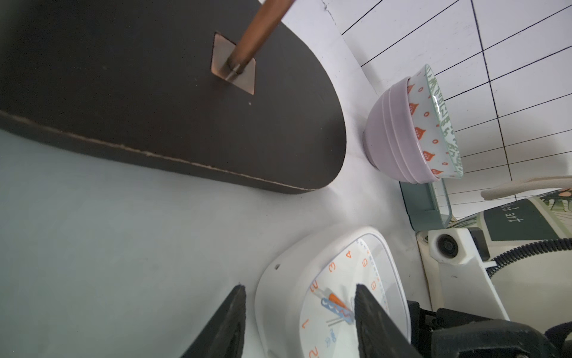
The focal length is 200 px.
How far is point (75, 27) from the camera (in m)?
0.067
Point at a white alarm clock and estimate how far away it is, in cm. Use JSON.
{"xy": [296, 334], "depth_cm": 8.7}
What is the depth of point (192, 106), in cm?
8.8
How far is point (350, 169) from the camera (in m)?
0.217
